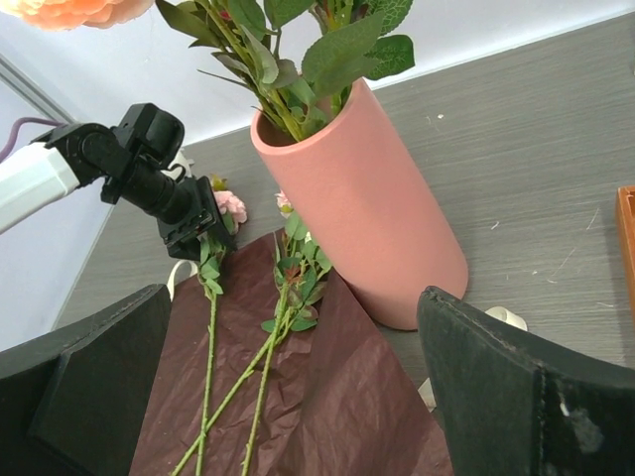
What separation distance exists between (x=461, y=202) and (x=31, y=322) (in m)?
0.842

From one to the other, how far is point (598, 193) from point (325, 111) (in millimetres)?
341

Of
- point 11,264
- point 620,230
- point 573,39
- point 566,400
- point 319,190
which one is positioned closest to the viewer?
point 566,400

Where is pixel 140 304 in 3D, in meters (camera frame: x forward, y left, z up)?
(0.122, 0.051, -0.019)

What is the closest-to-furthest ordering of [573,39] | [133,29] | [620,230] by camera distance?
[620,230]
[573,39]
[133,29]

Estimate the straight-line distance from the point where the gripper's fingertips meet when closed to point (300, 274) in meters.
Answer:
0.386

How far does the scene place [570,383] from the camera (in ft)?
0.225

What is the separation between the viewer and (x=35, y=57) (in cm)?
81.6

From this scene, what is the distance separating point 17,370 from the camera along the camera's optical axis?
0.072 meters

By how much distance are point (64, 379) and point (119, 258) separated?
0.799 meters

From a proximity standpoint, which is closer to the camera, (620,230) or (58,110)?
(620,230)

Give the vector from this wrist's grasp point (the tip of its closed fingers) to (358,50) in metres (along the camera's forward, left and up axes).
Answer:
(0.082, -0.031, 0.120)

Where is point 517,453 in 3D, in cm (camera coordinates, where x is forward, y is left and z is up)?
(8.4, -3.9, -4.2)

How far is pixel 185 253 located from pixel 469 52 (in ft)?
1.727

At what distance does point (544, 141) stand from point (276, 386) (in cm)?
43.1

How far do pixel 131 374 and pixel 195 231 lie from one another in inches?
19.34

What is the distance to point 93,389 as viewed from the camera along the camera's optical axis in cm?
9.3

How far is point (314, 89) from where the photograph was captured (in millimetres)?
244

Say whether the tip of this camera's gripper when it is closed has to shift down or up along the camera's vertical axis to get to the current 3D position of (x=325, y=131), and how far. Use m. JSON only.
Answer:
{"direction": "up", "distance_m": 0.086}

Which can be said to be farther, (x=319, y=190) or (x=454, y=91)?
(x=454, y=91)

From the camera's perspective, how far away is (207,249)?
0.622m

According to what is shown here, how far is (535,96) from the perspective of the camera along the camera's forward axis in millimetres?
568

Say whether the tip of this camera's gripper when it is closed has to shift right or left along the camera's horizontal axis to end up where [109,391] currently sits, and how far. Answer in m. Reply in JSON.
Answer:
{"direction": "left", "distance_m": 0.041}

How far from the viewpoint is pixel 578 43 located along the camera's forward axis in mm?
585

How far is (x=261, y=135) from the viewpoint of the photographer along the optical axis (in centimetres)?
30.8

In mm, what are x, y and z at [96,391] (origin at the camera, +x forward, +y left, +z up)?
(95, 50, -35)

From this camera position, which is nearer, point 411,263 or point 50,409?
point 50,409
